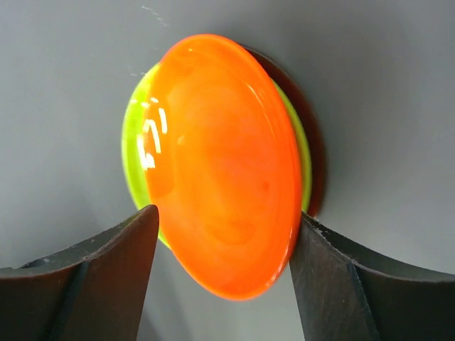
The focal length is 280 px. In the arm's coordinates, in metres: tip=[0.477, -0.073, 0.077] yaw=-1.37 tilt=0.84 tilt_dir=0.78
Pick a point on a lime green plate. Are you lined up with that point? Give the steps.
Lime green plate: at (136, 142)
Spot straight below the gripper: (244, 198)
Error right in the picture ≈ -0.098 m
Error up in the picture ≈ 0.029 m
Picture right, in the arm's axes = (cos(yaw), sin(yaw)) = (cos(-1.37), sin(-1.37)) = (0.199, -0.980)
Picture up, in the arm's axes = (-sin(yaw), cos(yaw)) = (0.980, 0.199)
Move = error right × picture right + error up × picture up = -0.098 × (0.199, -0.980) + 0.029 × (0.980, 0.199) = (0.009, 0.102) m
Target = tip + move = (0.477, -0.073) + (0.009, 0.102) = (0.486, 0.029) m
Length of the move = √(0.009² + 0.102²) = 0.102 m
Lined up (within 0.02 m)? 0.102 ≥ 0.02, so no
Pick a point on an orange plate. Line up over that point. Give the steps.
Orange plate: at (221, 163)
Spot straight below the gripper: (244, 198)
Error right in the picture ≈ -0.018 m
Error up in the picture ≈ 0.020 m
Picture right, in the arm's axes = (cos(yaw), sin(yaw)) = (cos(-1.37), sin(-1.37)) = (0.199, -0.980)
Picture up, in the arm's axes = (-sin(yaw), cos(yaw)) = (0.980, 0.199)
Move = error right × picture right + error up × picture up = -0.018 × (0.199, -0.980) + 0.020 × (0.980, 0.199) = (0.016, 0.022) m
Target = tip + move = (0.477, -0.073) + (0.016, 0.022) = (0.493, -0.051) m
Length of the move = √(0.016² + 0.022²) = 0.027 m
Already lined up (within 0.02 m)? 0.027 ≥ 0.02, so no
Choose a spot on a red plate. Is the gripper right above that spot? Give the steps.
Red plate: at (318, 152)
Spot straight below the gripper: (244, 198)
Error right in the picture ≈ 0.036 m
Error up in the picture ≈ 0.028 m
Picture right, in the arm's axes = (cos(yaw), sin(yaw)) = (cos(-1.37), sin(-1.37)) = (0.199, -0.980)
Picture up, in the arm's axes = (-sin(yaw), cos(yaw)) = (0.980, 0.199)
Move = error right × picture right + error up × picture up = 0.036 × (0.199, -0.980) + 0.028 × (0.980, 0.199) = (0.035, -0.030) m
Target = tip + move = (0.477, -0.073) + (0.035, -0.030) = (0.512, -0.103) m
Length of the move = √(0.035² + (-0.030)²) = 0.046 m
Lined up (within 0.02 m)? 0.046 ≥ 0.02, so no
